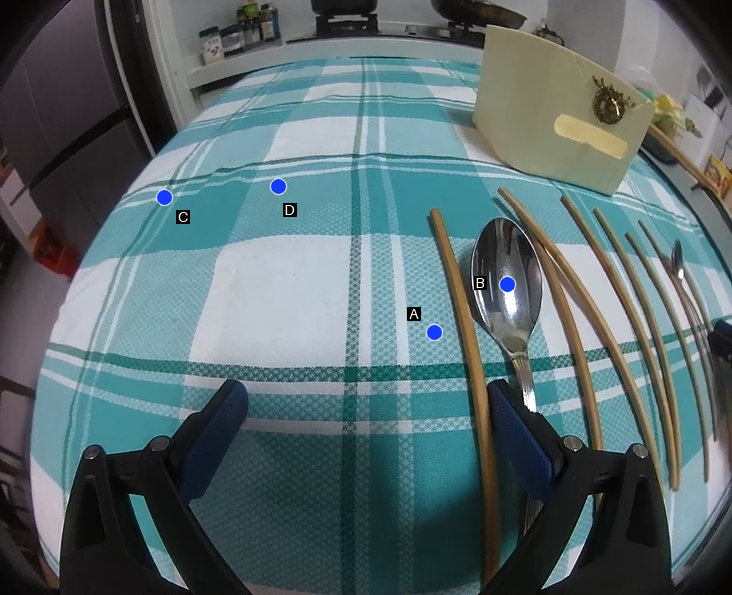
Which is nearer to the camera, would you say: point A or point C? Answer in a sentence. Point A is the nearer one.
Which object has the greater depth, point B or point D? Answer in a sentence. Point D lies farther out.
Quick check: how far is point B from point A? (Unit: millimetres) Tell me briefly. Roughly 42 millimeters.
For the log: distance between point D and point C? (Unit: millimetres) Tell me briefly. Estimated: 116 millimeters.
